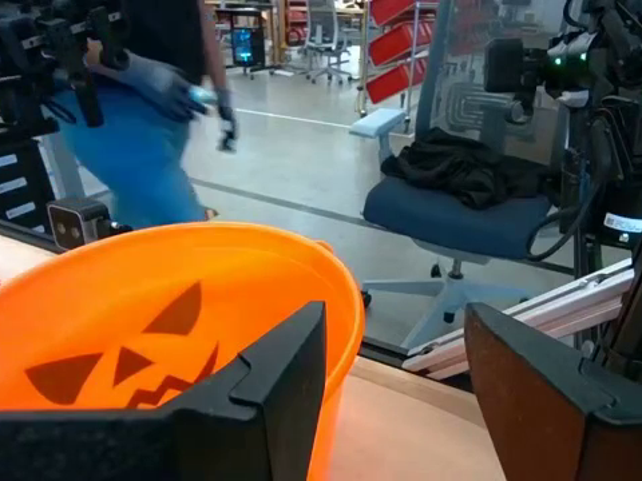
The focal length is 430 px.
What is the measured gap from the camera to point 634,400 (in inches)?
2.23

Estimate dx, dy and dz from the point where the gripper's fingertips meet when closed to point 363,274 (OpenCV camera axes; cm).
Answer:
(19.6, 15.1, 206.0)

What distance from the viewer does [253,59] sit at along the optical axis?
5852 mm

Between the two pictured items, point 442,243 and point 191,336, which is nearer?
point 191,336

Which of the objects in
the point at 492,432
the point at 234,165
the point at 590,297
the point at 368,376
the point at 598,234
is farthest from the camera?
the point at 234,165

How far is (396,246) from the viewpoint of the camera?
2.391m

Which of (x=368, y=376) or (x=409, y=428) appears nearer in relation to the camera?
(x=409, y=428)

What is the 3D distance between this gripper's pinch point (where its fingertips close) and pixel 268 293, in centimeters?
13.3

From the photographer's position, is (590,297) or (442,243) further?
(442,243)

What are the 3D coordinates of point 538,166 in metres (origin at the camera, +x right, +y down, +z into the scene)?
(0.750, -0.256, 1.433)

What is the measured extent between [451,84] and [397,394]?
4.762 feet

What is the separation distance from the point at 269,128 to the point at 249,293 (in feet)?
14.039

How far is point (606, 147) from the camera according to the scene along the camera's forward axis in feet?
1.184

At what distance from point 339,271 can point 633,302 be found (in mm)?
140

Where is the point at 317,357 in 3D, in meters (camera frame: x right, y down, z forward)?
(-0.001, 0.024, 0.089)

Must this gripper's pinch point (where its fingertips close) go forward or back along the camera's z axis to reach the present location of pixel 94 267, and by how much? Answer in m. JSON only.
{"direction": "forward", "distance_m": 0.103}

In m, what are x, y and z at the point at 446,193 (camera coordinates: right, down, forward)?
(0.405, -0.153, 1.369)

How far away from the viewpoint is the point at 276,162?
3.577 metres

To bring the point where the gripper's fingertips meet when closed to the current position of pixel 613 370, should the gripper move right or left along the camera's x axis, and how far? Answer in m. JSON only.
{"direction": "right", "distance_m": 0.124}

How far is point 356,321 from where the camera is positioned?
0.521 feet

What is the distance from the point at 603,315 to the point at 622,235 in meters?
0.238

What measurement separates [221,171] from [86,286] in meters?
3.305

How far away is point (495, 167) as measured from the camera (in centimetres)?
140.6

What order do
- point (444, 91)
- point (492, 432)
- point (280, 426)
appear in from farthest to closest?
point (444, 91) → point (492, 432) → point (280, 426)

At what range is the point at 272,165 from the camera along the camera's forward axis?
3518mm

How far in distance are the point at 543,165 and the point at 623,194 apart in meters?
1.205

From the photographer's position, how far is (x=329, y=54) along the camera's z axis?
213.35 inches
